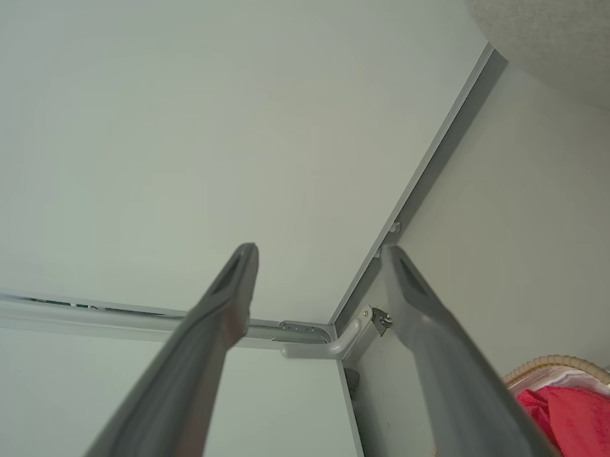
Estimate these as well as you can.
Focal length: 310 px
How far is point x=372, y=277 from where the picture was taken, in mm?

approximately 954 mm

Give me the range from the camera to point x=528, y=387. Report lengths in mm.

approximately 336 mm

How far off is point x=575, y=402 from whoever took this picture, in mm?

approximately 281 mm

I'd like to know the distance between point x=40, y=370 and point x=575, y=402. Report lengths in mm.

approximately 867 mm

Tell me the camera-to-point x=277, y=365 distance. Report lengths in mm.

approximately 817 mm

